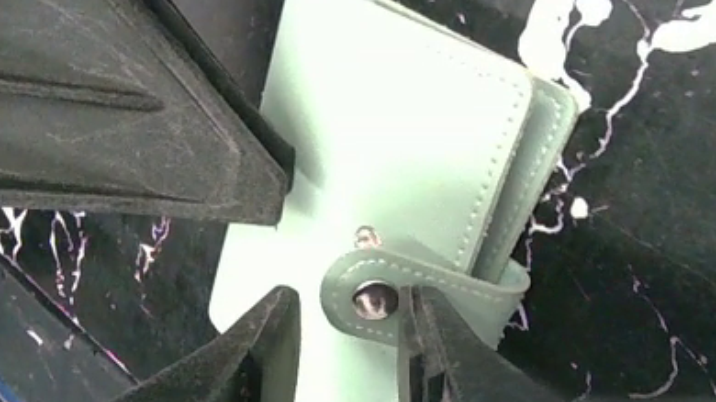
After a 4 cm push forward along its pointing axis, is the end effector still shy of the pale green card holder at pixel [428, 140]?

Nope.

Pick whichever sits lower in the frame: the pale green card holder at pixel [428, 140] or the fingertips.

The fingertips are lower in the frame.

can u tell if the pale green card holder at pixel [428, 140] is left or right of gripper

The pale green card holder at pixel [428, 140] lies to the gripper's right.

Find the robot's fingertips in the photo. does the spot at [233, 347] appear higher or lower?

In the photo, the spot at [233, 347] appears lower than the robot's fingertips.

